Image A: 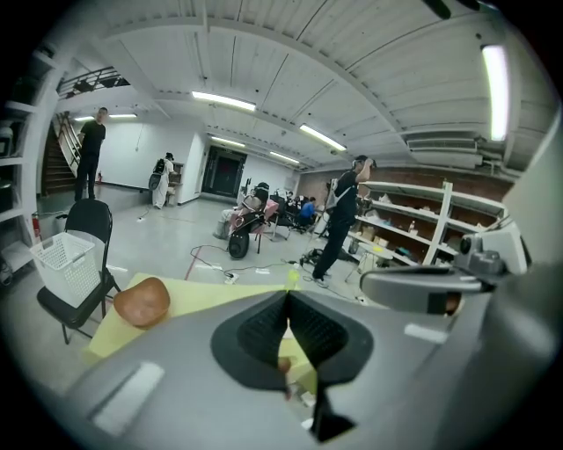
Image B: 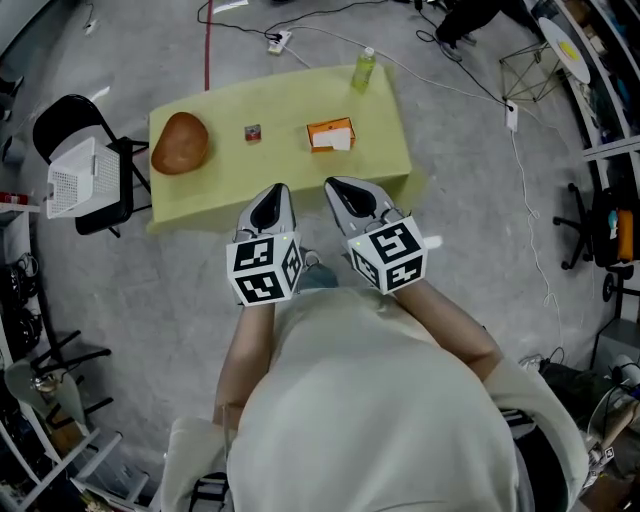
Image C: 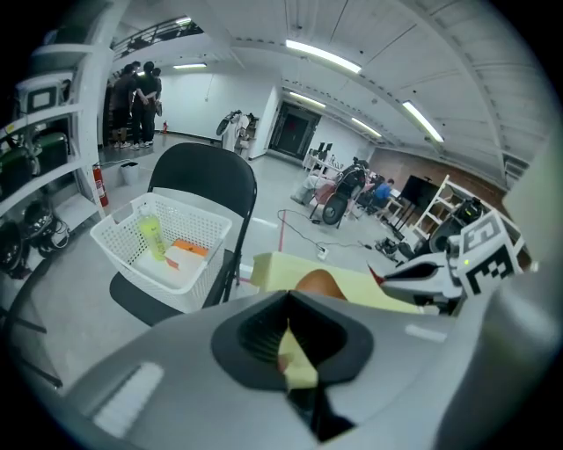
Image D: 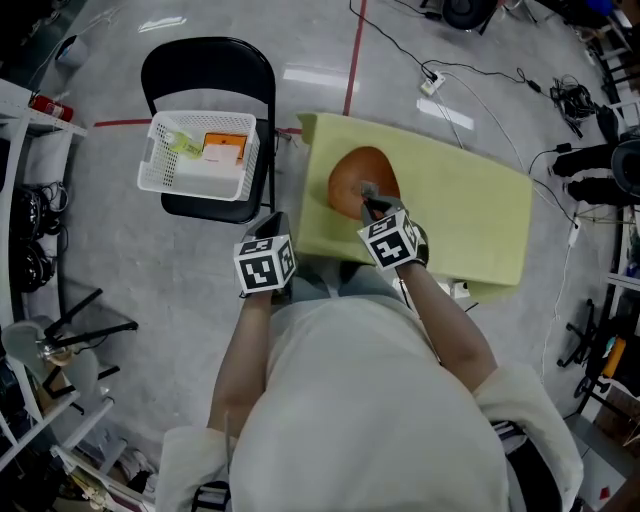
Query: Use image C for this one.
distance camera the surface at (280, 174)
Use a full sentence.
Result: Seen from the camera, the surface at (280, 174) lies at a depth of 3.48 metres.
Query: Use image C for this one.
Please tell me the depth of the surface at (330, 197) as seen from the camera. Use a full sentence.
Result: The scene depth at the surface at (330, 197) is 1.68 metres.
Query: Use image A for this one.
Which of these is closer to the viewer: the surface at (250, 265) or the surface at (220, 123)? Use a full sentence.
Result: Looking at the surface at (250, 265) and the surface at (220, 123), what sits nearer the lens is the surface at (250, 265).
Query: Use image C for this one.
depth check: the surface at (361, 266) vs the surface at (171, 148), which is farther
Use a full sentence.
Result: Of the surface at (361, 266) and the surface at (171, 148), the one sitting further away is the surface at (361, 266).
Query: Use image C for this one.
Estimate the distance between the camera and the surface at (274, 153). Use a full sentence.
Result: The scene depth at the surface at (274, 153) is 5.65 metres.
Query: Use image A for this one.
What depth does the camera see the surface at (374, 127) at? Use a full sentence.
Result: Seen from the camera, the surface at (374, 127) lies at a depth of 2.01 metres.
